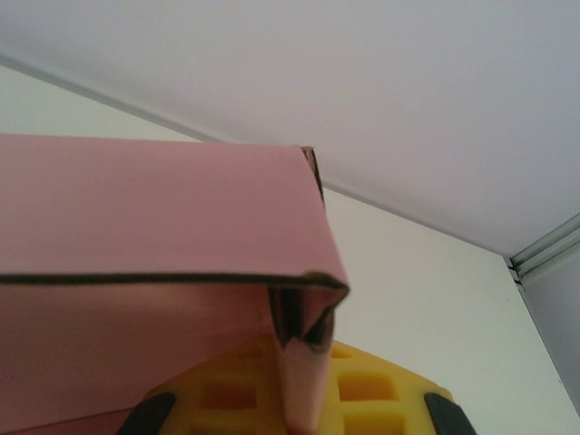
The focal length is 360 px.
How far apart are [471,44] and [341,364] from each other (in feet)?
1.424

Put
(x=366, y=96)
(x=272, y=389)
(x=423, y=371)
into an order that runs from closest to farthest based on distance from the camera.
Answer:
(x=272, y=389) → (x=423, y=371) → (x=366, y=96)

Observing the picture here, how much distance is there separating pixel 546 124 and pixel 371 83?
0.805 feet

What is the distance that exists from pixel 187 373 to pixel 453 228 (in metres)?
0.600

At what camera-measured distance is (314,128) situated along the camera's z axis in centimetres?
47.8

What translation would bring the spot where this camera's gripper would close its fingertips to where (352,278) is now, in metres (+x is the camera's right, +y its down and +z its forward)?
(0.067, 0.035, 0.309)

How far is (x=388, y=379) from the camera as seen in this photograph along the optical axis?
0.224ft

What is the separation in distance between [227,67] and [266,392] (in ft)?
1.378

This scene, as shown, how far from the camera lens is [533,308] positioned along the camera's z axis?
1.864 ft

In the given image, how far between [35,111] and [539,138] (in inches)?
24.30

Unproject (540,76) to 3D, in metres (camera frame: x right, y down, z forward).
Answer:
(0.296, -0.167, 0.417)

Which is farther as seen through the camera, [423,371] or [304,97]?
[304,97]

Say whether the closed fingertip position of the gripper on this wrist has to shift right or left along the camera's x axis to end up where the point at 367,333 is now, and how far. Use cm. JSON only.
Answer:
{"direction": "right", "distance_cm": 7.6}

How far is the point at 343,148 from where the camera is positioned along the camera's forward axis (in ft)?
1.641

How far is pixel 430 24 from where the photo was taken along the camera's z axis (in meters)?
0.378

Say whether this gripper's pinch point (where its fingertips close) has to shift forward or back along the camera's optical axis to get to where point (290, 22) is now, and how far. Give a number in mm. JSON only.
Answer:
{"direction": "forward", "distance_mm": 288}

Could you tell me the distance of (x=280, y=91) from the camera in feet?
1.451

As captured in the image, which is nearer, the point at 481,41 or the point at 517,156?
the point at 481,41

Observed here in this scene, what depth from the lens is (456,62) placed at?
0.409 metres

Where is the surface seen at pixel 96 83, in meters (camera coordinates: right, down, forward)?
(-0.241, -0.164, 0.432)

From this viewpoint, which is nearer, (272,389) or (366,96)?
(272,389)

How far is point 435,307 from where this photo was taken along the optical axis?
0.430m

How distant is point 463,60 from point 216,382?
45.2 cm

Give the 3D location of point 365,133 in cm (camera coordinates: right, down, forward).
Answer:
(10.0, -11.3, 48.2)

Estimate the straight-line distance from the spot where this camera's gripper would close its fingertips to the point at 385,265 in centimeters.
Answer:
36.8

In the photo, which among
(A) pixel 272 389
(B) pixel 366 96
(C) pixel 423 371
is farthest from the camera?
(B) pixel 366 96

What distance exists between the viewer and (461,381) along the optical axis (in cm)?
37.1
